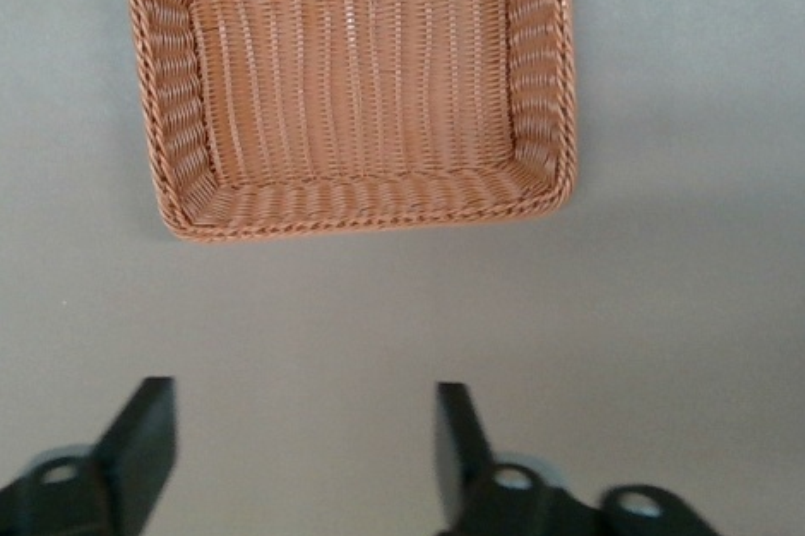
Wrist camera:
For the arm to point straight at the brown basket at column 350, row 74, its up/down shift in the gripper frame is 121 mm up.
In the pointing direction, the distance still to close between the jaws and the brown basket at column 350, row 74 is 432 mm.
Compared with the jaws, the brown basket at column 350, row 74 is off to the right.
